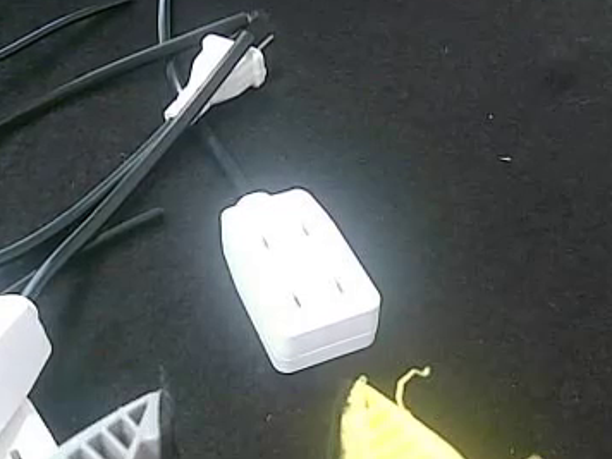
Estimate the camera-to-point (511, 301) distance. I'd say 23.4 cm.
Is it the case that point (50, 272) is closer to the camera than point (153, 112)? yes
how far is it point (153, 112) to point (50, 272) Best guess: 8.1 cm.
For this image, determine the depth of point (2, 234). Its depth is about 23.4 cm.
